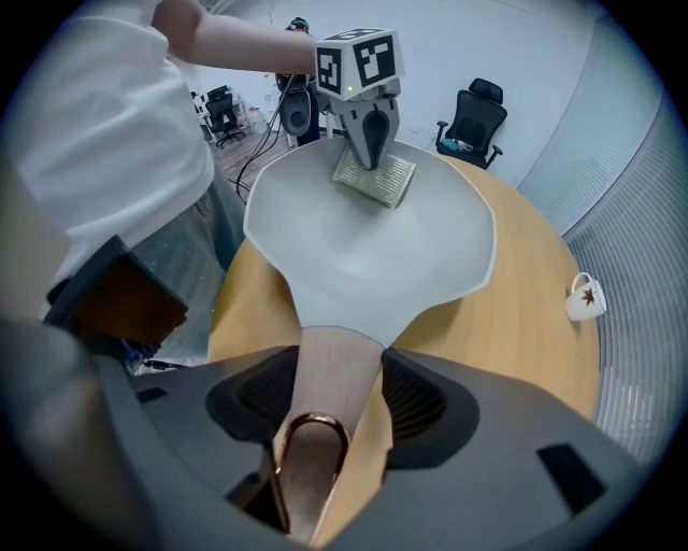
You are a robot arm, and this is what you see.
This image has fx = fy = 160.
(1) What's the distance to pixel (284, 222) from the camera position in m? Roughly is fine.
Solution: 0.22 m
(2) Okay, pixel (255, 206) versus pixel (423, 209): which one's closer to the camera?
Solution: pixel (255, 206)
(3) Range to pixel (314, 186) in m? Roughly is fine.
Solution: 0.26 m
